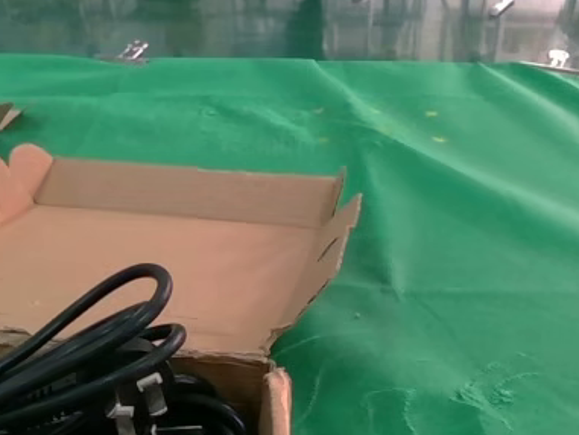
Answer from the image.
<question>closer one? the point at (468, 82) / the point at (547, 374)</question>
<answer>the point at (547, 374)</answer>
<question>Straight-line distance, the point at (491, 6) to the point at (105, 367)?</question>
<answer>roughly 143.1 inches</answer>
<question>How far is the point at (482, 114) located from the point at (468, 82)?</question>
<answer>roughly 3.3 inches</answer>
